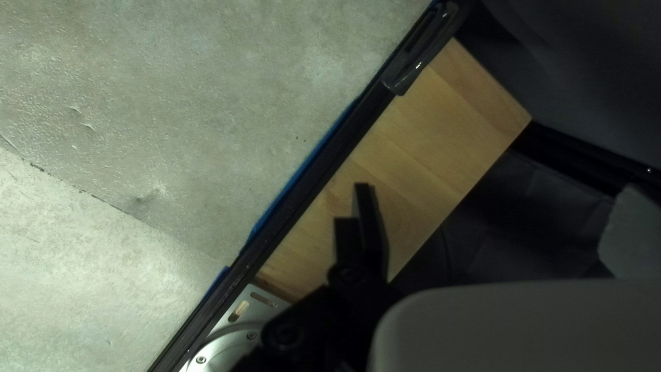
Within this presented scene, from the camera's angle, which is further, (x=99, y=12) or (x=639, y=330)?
(x=99, y=12)

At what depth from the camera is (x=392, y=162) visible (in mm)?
400

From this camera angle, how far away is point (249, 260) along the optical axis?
1.252 ft

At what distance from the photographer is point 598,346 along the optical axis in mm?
70

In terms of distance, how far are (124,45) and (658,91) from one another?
1.213ft

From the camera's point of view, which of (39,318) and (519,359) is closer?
(519,359)

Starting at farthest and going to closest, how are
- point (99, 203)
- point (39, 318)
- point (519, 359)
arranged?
point (39, 318) → point (99, 203) → point (519, 359)

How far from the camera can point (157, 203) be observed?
360 millimetres

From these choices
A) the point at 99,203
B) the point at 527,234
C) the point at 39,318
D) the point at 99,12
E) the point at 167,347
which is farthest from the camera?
the point at 527,234

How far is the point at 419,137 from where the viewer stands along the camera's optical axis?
397mm

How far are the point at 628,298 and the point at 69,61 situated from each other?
35.4cm

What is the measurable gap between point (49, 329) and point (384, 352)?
421 mm

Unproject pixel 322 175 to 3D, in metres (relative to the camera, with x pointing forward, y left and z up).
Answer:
(0.368, 0.007, 0.009)

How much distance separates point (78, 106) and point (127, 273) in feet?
0.502

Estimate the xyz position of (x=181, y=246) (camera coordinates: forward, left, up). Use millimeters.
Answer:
(380, 135, -55)

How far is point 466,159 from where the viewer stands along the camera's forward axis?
41.7 cm

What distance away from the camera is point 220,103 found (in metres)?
0.341

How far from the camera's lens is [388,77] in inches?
13.53

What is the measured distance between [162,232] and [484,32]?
32.3cm

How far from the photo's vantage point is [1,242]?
1.125ft

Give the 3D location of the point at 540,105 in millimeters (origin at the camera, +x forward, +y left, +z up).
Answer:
(389, -191, 73)

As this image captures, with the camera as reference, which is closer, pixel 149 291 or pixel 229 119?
pixel 229 119

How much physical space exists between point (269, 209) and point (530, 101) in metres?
0.260
